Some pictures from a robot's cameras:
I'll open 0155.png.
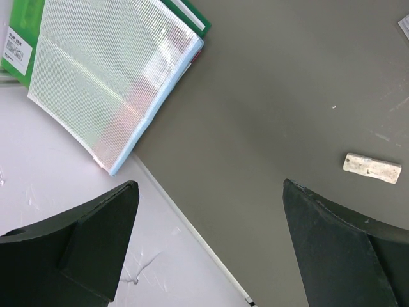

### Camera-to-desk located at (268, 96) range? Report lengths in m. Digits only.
0.328

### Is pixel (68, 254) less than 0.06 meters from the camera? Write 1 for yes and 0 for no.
0

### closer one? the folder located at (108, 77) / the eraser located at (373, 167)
eraser

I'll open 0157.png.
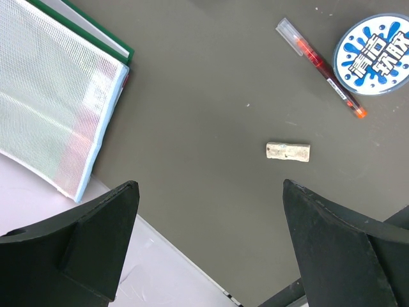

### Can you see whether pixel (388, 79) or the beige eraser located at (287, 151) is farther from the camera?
beige eraser located at (287, 151)

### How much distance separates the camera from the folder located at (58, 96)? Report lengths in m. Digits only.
0.413

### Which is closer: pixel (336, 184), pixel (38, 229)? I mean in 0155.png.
pixel (38, 229)

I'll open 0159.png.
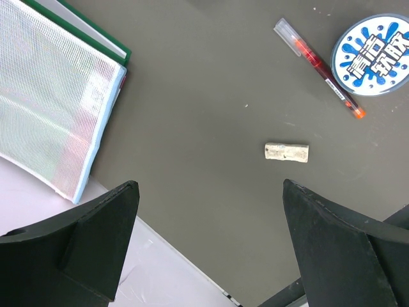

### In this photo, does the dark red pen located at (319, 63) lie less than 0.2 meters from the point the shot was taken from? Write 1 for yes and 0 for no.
0

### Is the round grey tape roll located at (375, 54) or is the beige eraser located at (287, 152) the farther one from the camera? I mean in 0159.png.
beige eraser

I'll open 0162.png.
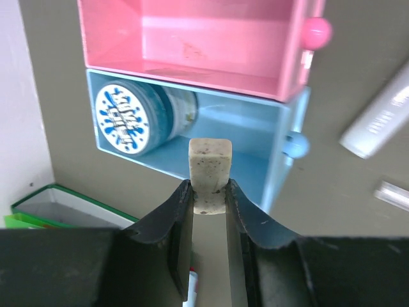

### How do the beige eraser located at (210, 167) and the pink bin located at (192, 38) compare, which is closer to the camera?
beige eraser

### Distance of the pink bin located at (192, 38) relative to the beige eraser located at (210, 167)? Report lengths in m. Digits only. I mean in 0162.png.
0.147

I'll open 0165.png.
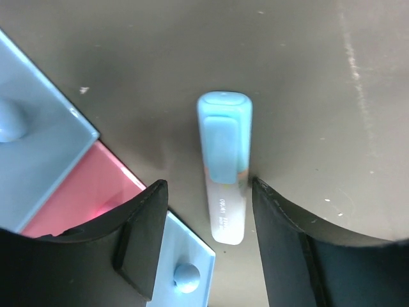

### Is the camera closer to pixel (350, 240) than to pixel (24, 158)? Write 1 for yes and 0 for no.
1

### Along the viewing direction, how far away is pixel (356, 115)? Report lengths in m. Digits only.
0.106

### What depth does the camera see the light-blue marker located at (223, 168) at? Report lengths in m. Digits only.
0.128

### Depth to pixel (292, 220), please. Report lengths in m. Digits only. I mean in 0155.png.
0.130

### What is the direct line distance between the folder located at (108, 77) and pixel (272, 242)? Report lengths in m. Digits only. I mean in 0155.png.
0.373

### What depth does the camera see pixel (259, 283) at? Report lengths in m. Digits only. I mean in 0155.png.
0.428

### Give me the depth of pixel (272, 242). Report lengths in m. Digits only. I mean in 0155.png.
0.388

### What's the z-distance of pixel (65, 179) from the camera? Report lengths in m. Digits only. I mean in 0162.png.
0.420

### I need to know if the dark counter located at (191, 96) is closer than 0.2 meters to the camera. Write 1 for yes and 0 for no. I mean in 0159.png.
0

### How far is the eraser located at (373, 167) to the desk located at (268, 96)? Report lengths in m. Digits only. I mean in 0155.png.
0.148

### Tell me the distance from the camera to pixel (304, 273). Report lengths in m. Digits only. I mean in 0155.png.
0.114

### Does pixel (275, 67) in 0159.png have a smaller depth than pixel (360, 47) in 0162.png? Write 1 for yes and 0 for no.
0

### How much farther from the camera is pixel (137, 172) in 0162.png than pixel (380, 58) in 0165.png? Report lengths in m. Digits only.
0.237

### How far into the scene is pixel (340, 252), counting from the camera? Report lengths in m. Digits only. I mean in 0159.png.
0.082

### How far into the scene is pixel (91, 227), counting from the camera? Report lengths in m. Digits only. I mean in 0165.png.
0.080

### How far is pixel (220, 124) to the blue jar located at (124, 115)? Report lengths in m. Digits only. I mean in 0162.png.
0.086

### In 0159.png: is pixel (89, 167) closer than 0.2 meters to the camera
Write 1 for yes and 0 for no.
0

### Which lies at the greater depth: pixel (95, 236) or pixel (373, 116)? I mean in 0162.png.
pixel (373, 116)

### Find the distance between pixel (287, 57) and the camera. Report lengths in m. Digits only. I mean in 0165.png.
0.096

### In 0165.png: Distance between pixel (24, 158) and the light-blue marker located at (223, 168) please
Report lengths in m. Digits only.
0.094

